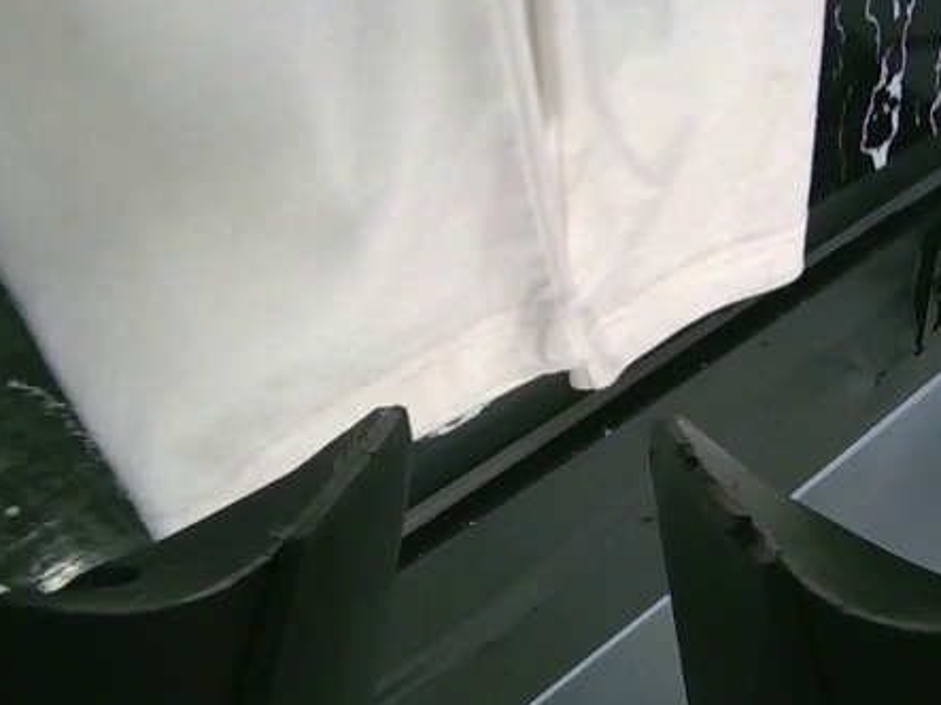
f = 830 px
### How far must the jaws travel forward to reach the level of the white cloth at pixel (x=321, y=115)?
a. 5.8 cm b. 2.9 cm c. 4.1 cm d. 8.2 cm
d. 8.2 cm

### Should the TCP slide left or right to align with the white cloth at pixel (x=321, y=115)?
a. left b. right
a. left

